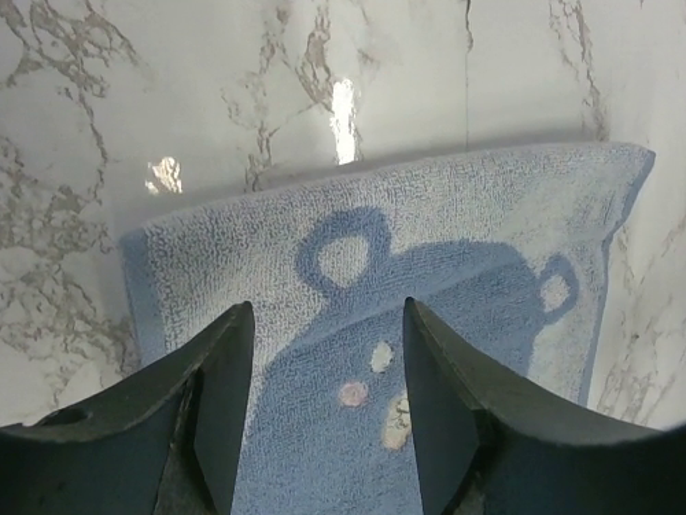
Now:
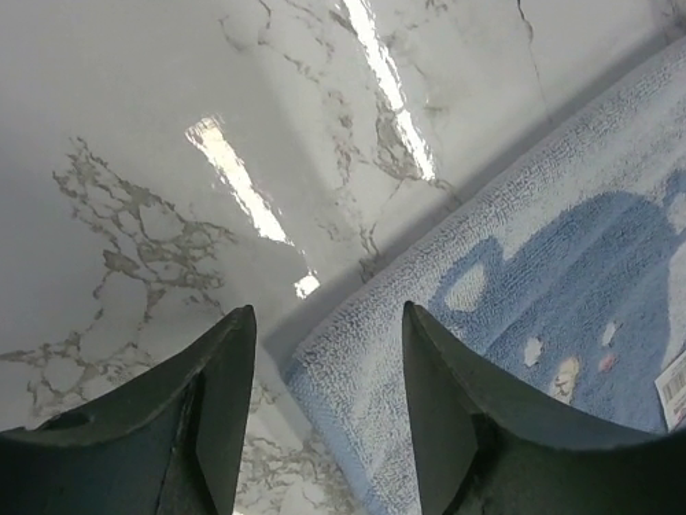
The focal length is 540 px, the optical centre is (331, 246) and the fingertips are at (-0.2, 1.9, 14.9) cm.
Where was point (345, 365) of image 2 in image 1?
[187, 255]
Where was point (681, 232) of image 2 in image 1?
[549, 312]
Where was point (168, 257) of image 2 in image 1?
[59, 34]
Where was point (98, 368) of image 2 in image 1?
out of view
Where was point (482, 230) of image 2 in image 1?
[369, 195]
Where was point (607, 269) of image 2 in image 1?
[475, 311]
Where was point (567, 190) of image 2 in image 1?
[464, 212]
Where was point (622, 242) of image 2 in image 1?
[495, 291]
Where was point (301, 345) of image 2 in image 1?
[153, 218]
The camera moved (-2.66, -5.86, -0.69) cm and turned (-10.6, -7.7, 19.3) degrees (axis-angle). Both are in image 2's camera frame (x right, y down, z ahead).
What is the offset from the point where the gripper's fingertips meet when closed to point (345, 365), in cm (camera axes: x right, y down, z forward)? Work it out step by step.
In image 1: (187, 255)
Lens distortion: small
Corrected for the turn = (187, 255) rotated by (10.6, 7.7, -19.3) degrees = (255, 192)
Parallax in y = 192 - 365 = -173 px
Pixels from centre = 192 - 246 = -54 px
Depth = (focal length · move down - pixels from centre · move ahead) / parallax = (540 · (-5.86) - (-54) · (-0.69)) / (-173) = (-3164.4 - 37.26) / (-173) = -3201.66 / (-173) = 18.5 cm
Right of the camera = (x - centre x) · depth / focal length = (345 - 331) · 18.5 / 540 = 0.5 cm
Down from the camera = (y - centre y) · depth / focal length = (365 - 246) · 18.5 / 540 = 4.1 cm
Offset = (right, down, depth) - fingertips = (0.5, 4.1, 18.5) - (-0.2, 1.9, 14.9) = (0.7, 2.2, 3.6) cm
If I closed now, would that point be between the fingertips? no
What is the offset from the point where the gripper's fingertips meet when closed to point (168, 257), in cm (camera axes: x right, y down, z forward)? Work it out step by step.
In image 1: (59, 34)
Lens distortion: small
Corrected for the turn = (59, 34) rotated by (10.6, 7.7, -19.3) degrees = (57, 25)
Parallax in y = 25 - 257 = -232 px
Pixels from centre = 25 - 246 = -221 px
Depth = (focal length · move down - pixels from centre · move ahead) / parallax = (540 · (-5.86) - (-221) · (-0.69)) / (-232) = (-3164.4 - 152.49) / (-232) = -3316.89 / (-232) = 14.3 cm
Right of the camera = (x - centre x) · depth / focal length = (168 - 331) · 14.3 / 540 = -4.3 cm
Down from the camera = (y - centre y) · depth / focal length = (257 - 246) · 14.3 / 540 = 0.3 cm
Offset = (right, down, depth) - fingertips = (-4.3, 0.3, 14.3) - (-0.2, 1.9, 14.9) = (-4.1, -1.6, -0.6) cm
If I closed now, would that point be between the fingertips? maybe
